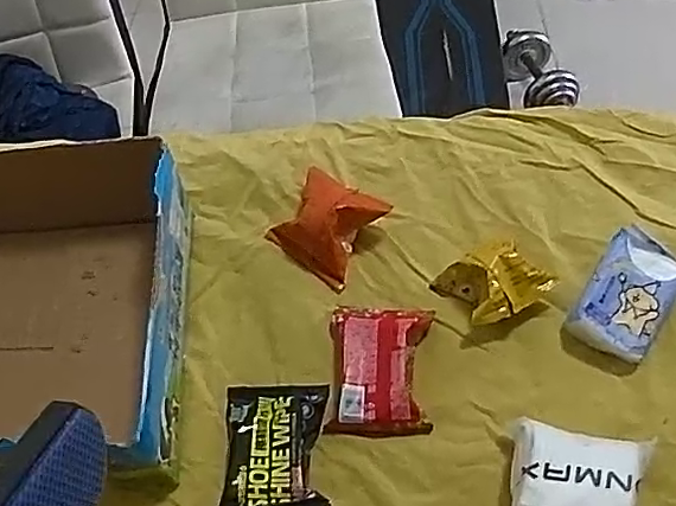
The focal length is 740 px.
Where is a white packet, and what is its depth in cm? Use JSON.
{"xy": [571, 504], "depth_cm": 43.6}
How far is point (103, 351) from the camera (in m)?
0.534
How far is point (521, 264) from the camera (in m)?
0.562
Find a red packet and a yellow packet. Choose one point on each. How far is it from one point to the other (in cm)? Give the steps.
Red packet: pixel (377, 370), depth: about 51.7 cm
Yellow packet: pixel (493, 287), depth: about 54.4 cm
Gap in the image plane: about 10.3 cm
Depth gap = 54.4 - 51.7 = 2.7 cm
Distance = sqrt(gap in the image plane^2 + depth gap^2) = sqrt(10.3^2 + 2.7^2) = 10.6 cm
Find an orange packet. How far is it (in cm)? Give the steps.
Pixel: (330, 222)
Opposite edges: (300, 267), (350, 187)
Size in pixels = sqrt((350 - 300)^2 + (267 - 187)^2) = 94 px
Real size: about 7.6 cm
Distance from the camera = focal length * real size / size in pixels = 740 * 7.6 / 94 = 59.8 cm
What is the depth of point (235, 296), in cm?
57.4
